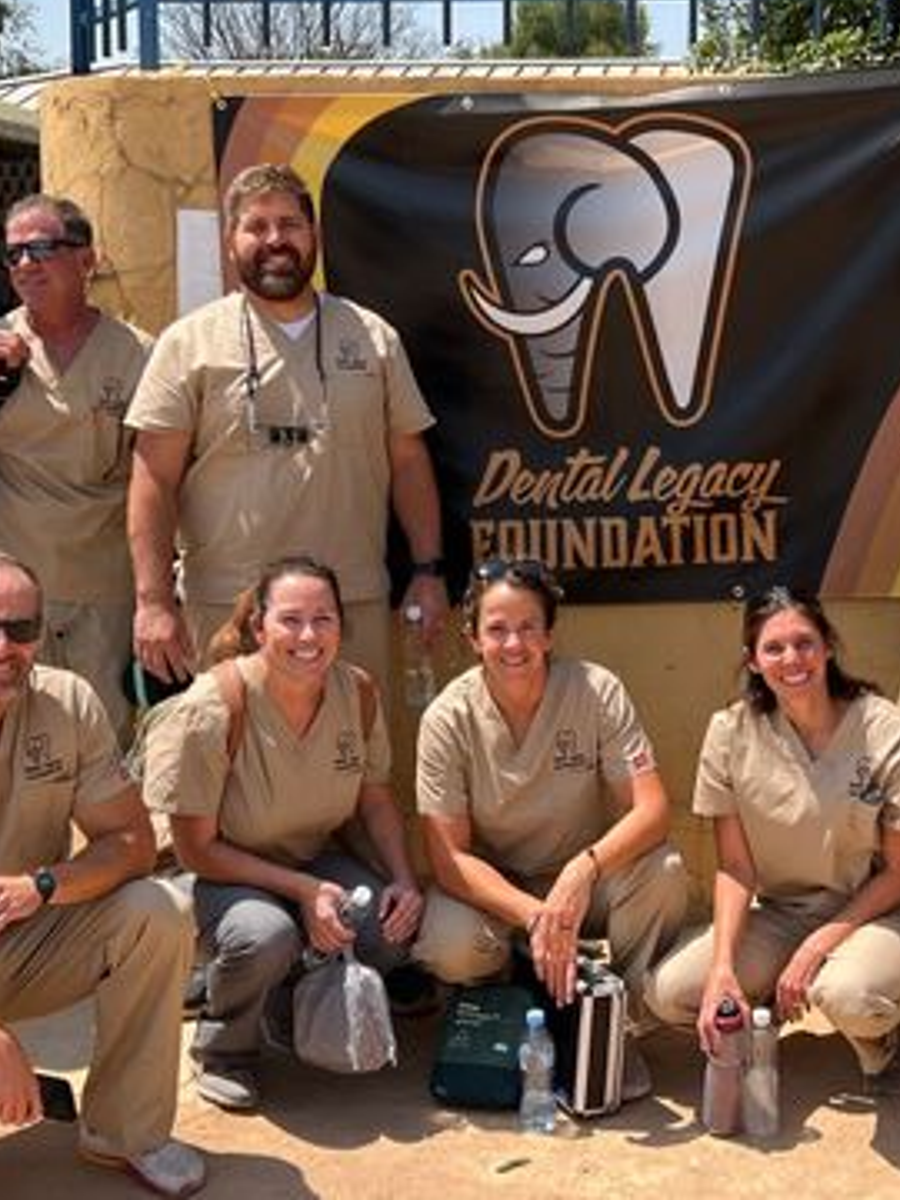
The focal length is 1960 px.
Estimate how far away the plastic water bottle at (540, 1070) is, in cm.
389.6
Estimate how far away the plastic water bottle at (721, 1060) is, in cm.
384.8
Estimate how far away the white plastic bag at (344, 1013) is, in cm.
386.1
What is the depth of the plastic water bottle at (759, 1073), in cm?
384.2
